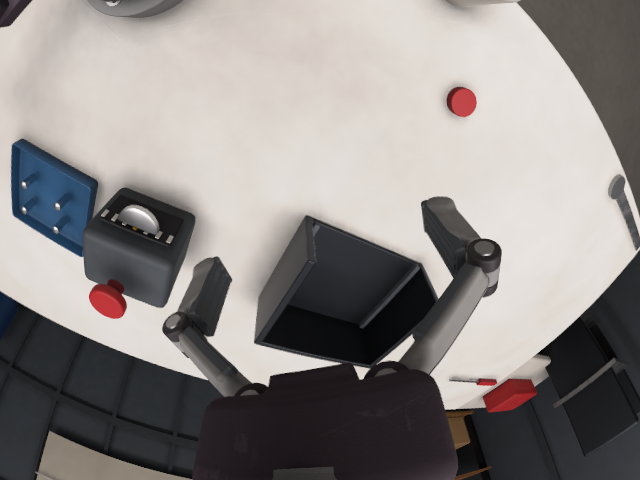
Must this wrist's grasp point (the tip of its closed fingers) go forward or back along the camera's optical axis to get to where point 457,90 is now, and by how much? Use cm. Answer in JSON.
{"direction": "forward", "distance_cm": 20.3}

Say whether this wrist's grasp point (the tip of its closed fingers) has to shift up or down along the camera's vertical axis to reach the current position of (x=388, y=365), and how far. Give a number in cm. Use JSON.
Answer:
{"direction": "down", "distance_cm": 2.9}

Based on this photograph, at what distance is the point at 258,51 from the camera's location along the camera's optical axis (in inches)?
12.08

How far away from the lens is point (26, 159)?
32.9 cm

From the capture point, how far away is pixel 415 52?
31.5 cm

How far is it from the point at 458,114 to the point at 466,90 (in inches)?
1.44

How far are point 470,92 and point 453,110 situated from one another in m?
0.037

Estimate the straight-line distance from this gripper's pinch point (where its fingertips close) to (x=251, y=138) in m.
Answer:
0.296

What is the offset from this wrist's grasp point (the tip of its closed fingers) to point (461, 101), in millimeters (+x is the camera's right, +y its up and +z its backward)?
(193, 189, -212)

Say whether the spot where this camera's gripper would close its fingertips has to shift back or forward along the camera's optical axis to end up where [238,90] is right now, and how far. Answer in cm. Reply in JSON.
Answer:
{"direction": "forward", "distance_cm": 20.5}

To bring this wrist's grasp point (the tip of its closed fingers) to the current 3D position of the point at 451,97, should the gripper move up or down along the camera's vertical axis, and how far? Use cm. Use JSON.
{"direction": "up", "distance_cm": 19.3}

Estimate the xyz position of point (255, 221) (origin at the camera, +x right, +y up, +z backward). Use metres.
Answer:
(-0.101, 0.029, -0.455)

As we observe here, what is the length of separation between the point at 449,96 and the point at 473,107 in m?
0.039

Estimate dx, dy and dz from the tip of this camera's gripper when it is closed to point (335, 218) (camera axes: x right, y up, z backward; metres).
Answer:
(0.025, 0.034, -0.333)

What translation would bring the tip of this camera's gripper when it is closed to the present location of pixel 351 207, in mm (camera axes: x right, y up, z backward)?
(49, 51, -322)

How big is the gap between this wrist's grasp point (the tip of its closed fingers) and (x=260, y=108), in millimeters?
291

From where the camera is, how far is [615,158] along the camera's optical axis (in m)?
0.406

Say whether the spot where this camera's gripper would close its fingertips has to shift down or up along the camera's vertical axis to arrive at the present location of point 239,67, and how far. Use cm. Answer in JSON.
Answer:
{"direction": "up", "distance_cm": 21.5}

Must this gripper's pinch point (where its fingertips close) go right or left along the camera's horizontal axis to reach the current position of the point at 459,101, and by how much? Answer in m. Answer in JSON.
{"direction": "right", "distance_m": 0.189}

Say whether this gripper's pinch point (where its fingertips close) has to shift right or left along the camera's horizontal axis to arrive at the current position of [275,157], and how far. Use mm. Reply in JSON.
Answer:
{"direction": "left", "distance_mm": 61}
